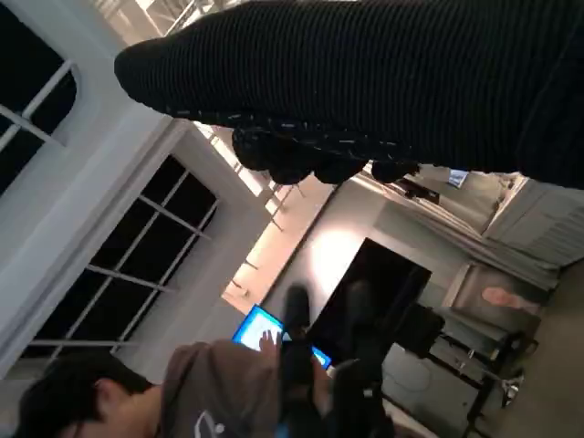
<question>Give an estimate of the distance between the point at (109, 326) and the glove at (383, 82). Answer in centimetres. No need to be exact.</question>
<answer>146cm.</answer>
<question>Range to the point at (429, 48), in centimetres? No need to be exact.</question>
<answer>6cm.</answer>
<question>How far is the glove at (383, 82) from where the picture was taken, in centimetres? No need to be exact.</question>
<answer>6cm.</answer>
